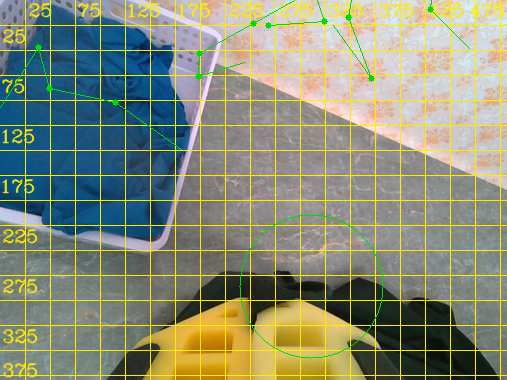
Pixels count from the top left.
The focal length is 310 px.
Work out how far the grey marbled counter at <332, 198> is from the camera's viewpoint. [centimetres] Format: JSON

{"value_cm": 51.3}

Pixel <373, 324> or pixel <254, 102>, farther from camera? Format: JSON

{"value": "pixel <254, 102>"}

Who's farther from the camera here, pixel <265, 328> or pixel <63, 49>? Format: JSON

{"value": "pixel <63, 49>"}

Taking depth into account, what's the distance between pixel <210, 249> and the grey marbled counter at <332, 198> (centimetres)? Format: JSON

{"value_cm": 22.6}

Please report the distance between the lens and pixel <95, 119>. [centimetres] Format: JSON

{"value_cm": 37.6}

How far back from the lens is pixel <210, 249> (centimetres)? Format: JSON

{"value_cm": 40.6}

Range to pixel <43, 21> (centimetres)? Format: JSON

{"value_cm": 42.3}

